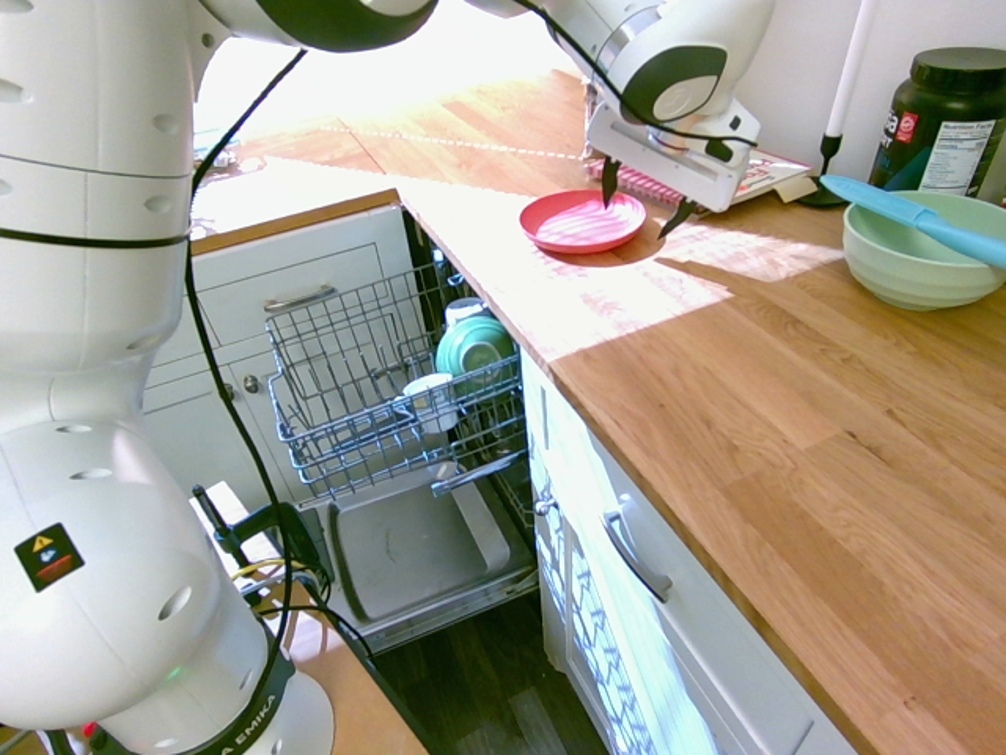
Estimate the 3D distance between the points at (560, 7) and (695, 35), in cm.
13.2
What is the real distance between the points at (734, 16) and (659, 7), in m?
0.07
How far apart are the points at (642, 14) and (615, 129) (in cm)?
19.6
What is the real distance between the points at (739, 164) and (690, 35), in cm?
18.4
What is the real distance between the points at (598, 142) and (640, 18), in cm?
22.4
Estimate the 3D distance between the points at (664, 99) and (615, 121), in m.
0.17
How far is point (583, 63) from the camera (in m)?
0.60
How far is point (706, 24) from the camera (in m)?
0.55
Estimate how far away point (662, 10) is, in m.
0.55
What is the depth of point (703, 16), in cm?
54.6
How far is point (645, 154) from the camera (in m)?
0.75
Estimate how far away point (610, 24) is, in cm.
56.3
